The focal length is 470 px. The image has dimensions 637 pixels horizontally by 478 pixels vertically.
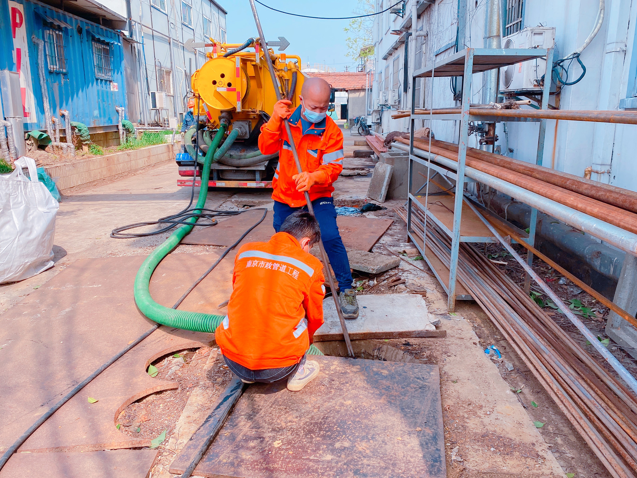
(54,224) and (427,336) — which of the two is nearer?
(427,336)

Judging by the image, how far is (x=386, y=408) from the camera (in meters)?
2.38

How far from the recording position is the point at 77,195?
8703 millimetres

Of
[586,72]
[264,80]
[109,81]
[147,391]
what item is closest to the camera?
[147,391]

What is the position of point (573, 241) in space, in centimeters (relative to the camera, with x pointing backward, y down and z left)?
(-392, 2, -212)

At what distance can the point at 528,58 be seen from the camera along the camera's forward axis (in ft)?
11.9

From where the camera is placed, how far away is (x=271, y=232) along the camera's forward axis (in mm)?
5873

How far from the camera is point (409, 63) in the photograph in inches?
494

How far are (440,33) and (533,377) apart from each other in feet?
28.1

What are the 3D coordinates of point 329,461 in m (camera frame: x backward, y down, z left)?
(-2.05, 0.96, -0.05)

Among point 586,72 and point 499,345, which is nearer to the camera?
point 499,345

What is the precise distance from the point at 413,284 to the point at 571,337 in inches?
55.2

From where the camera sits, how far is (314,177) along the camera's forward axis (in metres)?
3.13

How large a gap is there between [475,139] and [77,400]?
20.2 ft

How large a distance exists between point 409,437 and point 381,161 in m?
6.13

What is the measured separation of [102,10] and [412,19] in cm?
804

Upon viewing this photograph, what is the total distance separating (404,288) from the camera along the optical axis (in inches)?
161

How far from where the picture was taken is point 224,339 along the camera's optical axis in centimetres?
238

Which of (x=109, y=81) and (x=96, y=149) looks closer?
(x=96, y=149)

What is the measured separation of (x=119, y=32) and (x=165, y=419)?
48.3 ft

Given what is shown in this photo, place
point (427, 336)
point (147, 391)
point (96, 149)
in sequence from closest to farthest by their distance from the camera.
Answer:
point (147, 391) < point (427, 336) < point (96, 149)

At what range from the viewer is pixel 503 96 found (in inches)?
216

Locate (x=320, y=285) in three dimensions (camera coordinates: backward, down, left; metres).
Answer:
(-2.52, 0.25, -0.01)
